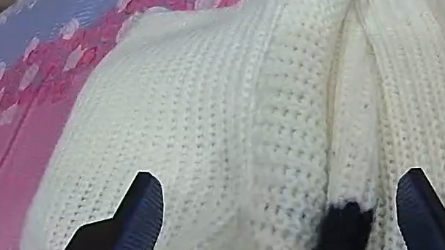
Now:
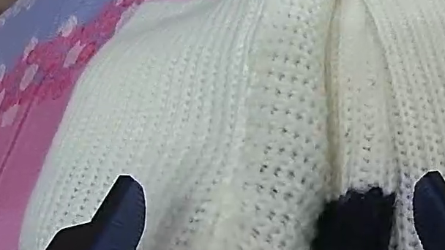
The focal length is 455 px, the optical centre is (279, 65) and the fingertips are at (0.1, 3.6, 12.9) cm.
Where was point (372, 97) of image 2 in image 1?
[362, 120]
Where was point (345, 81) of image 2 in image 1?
[339, 104]
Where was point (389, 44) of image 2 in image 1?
[386, 75]
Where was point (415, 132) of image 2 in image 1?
[407, 162]
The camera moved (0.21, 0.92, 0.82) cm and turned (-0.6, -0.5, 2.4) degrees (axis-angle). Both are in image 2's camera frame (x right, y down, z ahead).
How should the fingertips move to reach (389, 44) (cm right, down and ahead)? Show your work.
In image 1: (386, 75)
Lens distortion: small
Corrected for the turn = (386, 75) rotated by (0.6, 0.5, -2.4) degrees = (390, 66)
Disparity in y = 66 - 44 = 22 px
Pixels from centre = 66 - 65 = 1 px
Depth = (focal length × move down - pixels from centre × move ahead) / disparity = (455 × 0.92 - 1 × 0.82) / 22 = (418.6 - 0.82) / 22 = 417.78 / 22 = 19.0 cm
Right of the camera = (x - centre x) × depth / focal length = (389 - 279) × 19.0 / 455 = 4.6 cm
Down from the camera = (y - centre y) × depth / focal length = (44 - 65) × 19.0 / 455 = -0.9 cm
From the fingertips = (right, down, depth) - fingertips = (4.6, -0.9, 19.0) - (0.1, 3.6, 12.9) = (4.5, -4.5, 6.1) cm
Would closing now pinch that exact spot? no
